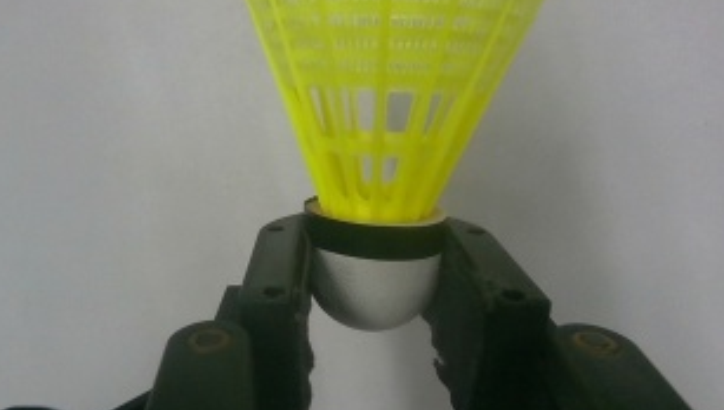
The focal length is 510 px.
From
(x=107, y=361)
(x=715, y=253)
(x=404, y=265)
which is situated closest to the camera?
(x=404, y=265)

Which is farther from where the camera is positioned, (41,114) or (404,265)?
(41,114)

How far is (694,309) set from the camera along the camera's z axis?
0.20 meters

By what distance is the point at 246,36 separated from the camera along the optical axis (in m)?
0.19

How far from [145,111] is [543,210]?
15.1 centimetres

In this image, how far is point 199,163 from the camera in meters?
0.18

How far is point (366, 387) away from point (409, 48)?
14.8cm

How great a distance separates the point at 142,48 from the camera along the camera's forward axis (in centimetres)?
18.7

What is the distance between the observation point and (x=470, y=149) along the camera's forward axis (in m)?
0.19

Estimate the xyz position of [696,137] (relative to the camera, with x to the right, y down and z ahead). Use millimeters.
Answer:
(123, -24, 200)

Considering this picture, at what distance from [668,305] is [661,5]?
0.364ft

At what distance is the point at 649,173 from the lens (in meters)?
0.20

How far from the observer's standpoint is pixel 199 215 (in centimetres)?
18.3

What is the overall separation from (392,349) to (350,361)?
1.6cm

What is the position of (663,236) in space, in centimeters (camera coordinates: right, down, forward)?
(11.0, 1.2, 19.6)

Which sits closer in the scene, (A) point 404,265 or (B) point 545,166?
(A) point 404,265

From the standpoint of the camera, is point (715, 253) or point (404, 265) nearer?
point (404, 265)

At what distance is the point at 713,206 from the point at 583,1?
8.9cm

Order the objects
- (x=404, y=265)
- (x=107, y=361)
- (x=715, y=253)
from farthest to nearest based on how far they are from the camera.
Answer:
(x=715, y=253) > (x=107, y=361) > (x=404, y=265)

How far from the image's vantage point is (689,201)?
0.649 ft

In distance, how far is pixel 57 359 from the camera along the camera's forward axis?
0.575 ft

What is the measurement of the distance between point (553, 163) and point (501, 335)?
13.8 centimetres

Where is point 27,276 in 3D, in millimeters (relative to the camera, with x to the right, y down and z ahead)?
(-123, 26, 177)
